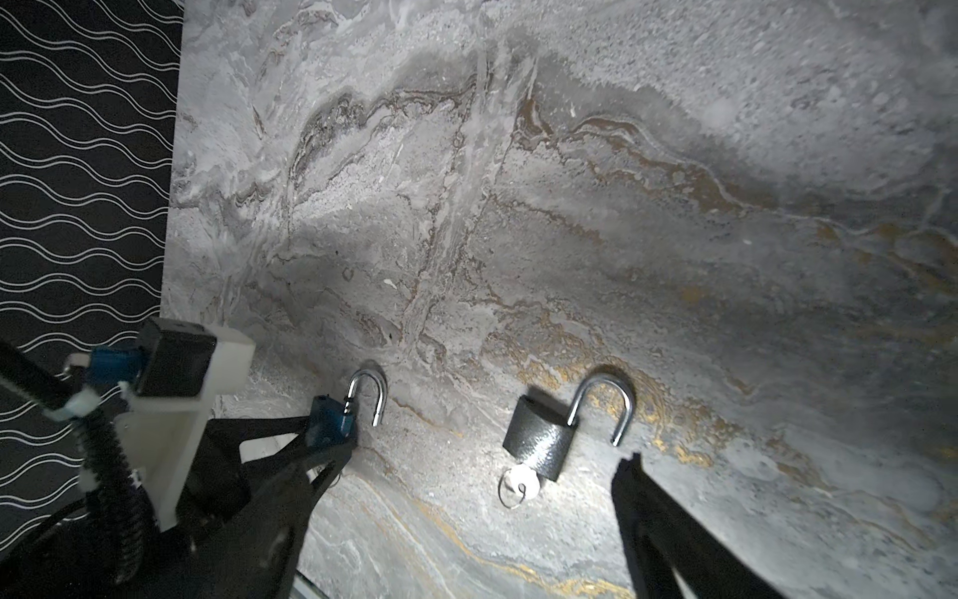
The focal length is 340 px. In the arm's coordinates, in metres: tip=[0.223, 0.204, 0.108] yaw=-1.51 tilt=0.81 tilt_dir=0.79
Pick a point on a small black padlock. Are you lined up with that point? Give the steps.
Small black padlock: at (540, 433)
Spot straight below the gripper: (562, 414)
Gap right in the picture: about -0.010 m
Gap up in the picture: about -0.008 m
Picture right, in the arm's axes = (cos(yaw), sin(yaw)) = (cos(-1.51), sin(-1.51)) = (0.061, -0.998)
Picture up, in the arm's axes = (-sin(yaw), cos(yaw)) = (0.998, 0.061)
Move = gap right * picture right + gap up * picture up = -0.010 * (0.061, -0.998) + (-0.008) * (0.998, 0.061) = (-0.009, 0.009) m
New position = tip + move = (0.223, 0.204) + (-0.009, 0.009) = (0.214, 0.213) m
Distance to move = sqrt((-0.009)^2 + 0.009^2) = 0.013 m
Lined up (within 0.02 m)? 0.013 < 0.02, so yes
